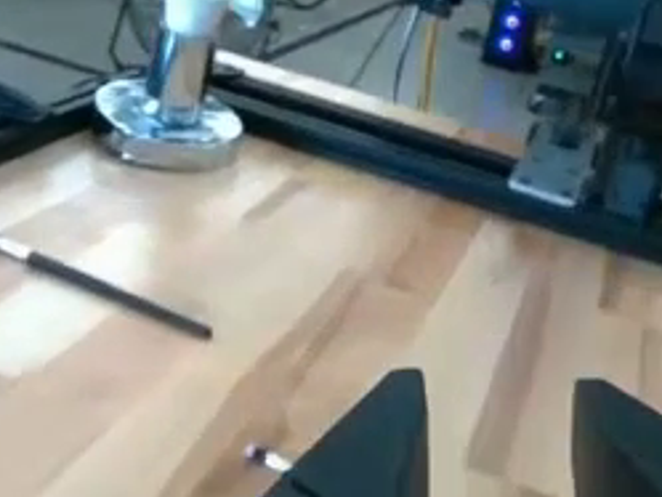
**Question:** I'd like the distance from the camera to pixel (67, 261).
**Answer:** 45.1 cm.

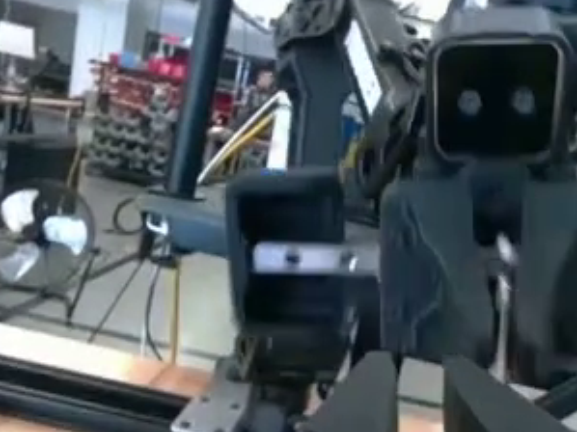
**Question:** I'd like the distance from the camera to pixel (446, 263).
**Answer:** 17.6 cm.

